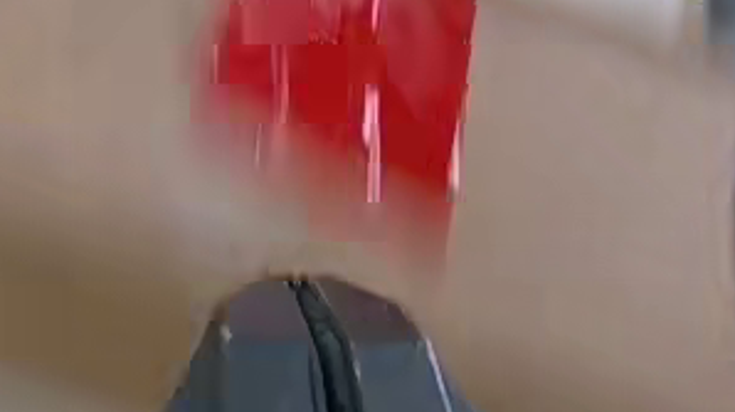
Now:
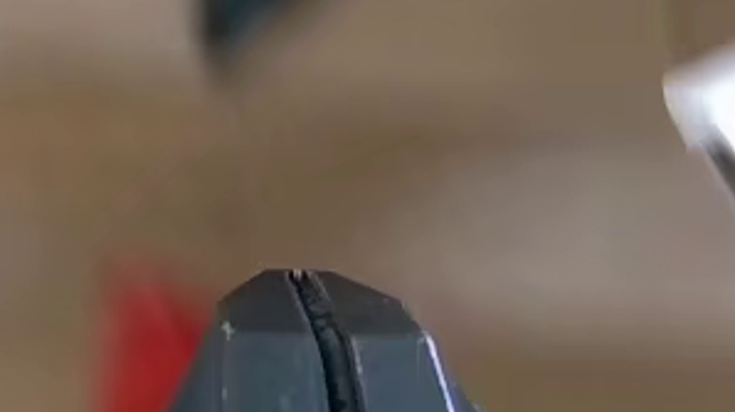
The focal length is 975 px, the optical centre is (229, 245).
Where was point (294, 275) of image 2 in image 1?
on the gripper
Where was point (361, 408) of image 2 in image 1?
on the gripper
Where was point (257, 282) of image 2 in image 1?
on the gripper
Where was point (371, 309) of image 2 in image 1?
on the gripper
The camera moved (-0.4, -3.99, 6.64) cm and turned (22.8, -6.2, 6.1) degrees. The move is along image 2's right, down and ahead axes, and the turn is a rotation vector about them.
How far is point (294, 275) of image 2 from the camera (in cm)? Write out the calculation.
Same point in image 1: it moves with the camera, so can't triangulate
Depth ≈ 9.1 cm
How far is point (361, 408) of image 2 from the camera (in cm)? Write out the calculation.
Same point in image 1: it moves with the camera, so can't triangulate
Depth ≈ 6.7 cm
